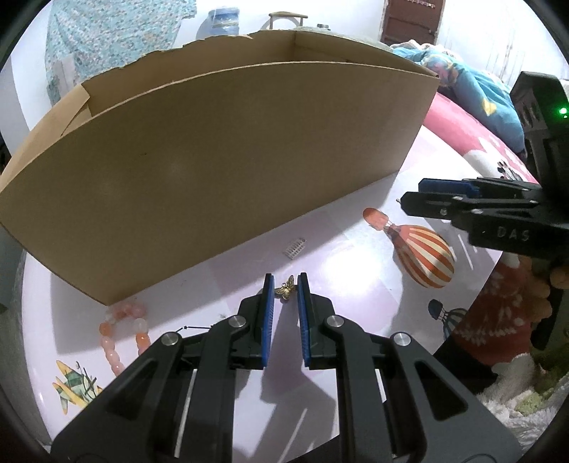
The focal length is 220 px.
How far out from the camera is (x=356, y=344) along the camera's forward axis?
0.204 ft

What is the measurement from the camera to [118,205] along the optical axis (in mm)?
69

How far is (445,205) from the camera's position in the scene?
116mm

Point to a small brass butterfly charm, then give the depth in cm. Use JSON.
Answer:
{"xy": [285, 290], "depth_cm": 12.8}

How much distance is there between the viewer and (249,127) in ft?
0.259

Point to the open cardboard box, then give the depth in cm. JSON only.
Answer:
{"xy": [213, 160], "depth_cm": 8.2}

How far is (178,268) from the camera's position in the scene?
12.5cm

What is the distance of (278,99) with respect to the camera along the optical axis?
0.074m

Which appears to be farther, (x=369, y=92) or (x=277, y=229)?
(x=277, y=229)

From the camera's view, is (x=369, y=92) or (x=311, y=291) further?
(x=311, y=291)

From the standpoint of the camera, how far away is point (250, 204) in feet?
0.388

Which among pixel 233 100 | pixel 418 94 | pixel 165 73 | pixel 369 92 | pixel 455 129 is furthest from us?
pixel 455 129

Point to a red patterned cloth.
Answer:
(498, 321)

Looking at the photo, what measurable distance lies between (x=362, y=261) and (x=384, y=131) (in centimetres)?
9.3

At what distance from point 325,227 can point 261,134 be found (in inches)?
3.66

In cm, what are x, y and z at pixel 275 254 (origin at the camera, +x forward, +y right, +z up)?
(14.4, -0.7, -1.9)

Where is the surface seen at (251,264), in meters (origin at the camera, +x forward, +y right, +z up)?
(0.139, -0.022, -0.025)

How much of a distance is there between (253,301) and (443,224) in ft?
0.599

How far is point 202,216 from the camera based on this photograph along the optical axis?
10.4 cm

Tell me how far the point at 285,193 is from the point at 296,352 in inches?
3.65
